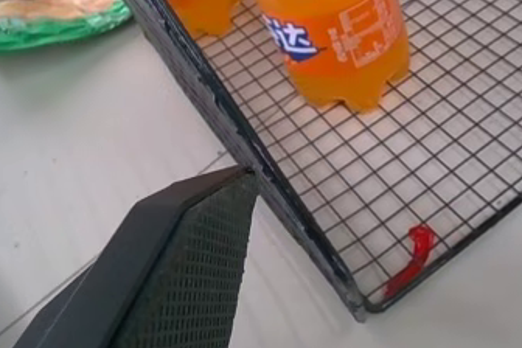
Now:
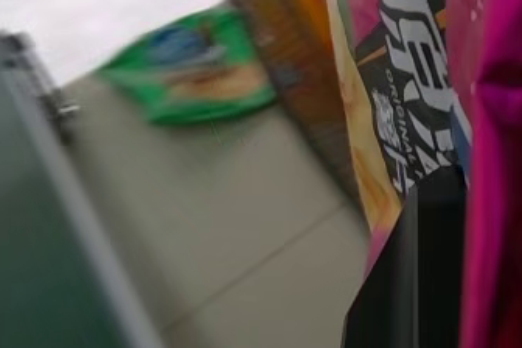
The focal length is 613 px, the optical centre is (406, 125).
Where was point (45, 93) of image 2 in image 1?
out of view
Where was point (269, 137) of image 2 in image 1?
[126, 68]
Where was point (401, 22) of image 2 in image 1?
moved
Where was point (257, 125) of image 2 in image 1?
[110, 52]
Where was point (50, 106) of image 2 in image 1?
out of view
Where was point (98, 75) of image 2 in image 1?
out of view
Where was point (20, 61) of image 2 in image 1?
out of view
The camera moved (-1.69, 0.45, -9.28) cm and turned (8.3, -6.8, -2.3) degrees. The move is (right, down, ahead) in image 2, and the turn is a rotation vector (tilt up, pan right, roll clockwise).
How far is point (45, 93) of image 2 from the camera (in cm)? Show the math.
Match in image 1: out of view, so can't triangulate
Estimated depth ≈ 50.6 cm
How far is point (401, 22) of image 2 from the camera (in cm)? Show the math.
Match in image 1: it moved, so can't triangulate
Estimated depth ≈ 10.6 cm
